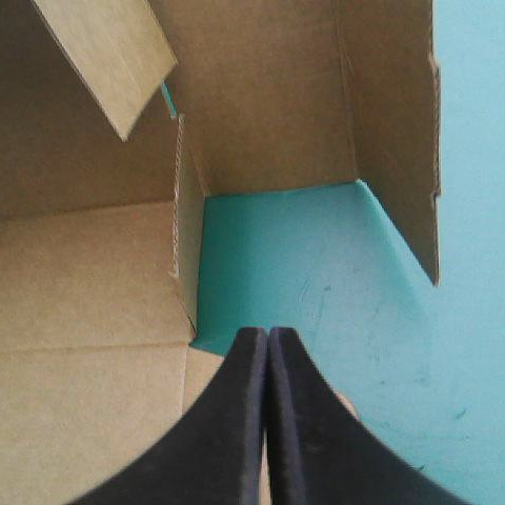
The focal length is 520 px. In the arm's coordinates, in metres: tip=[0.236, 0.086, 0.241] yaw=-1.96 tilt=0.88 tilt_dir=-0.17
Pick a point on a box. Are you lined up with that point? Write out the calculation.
Box: at (64, 231)
Going straight down, the gripper lands at: (342, 440)
Gap right in the image ~ -0.175 m
Gap up in the image ~ 0.131 m
Image right, in the arm's axes = (cos(yaw), sin(yaw)) = (cos(-1.96), sin(-1.96)) = (-0.379, -0.925)
Image up, in the arm's axes = (-sin(yaw), cos(yaw)) = (0.925, -0.379)
Move = gap right * image right + gap up * image up = -0.175 * (-0.379, -0.925) + 0.131 * (0.925, -0.379) = (0.188, 0.112) m
New position = tip + move = (0.236, 0.086) + (0.188, 0.112) = (0.424, 0.198) m
Length of the move = sqrt(0.188**2 + 0.112**2) = 0.219 m
Lined up (within 0.02 m)? 0.219 >= 0.02, so no
